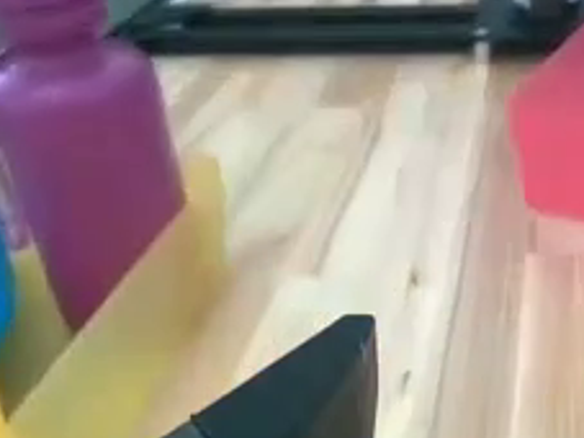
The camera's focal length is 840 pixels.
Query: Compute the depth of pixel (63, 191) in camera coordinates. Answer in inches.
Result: Roughly 15.4 in.
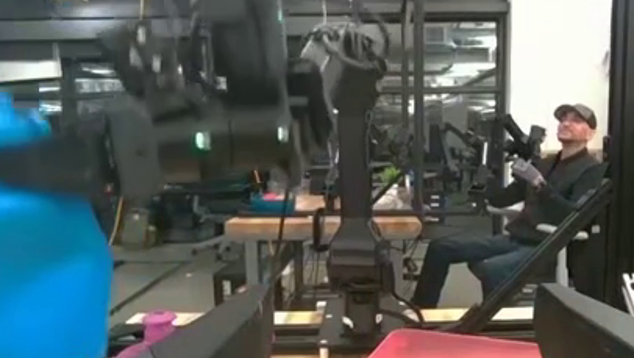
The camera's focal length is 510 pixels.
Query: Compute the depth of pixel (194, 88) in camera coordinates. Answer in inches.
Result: Roughly 14.2 in.
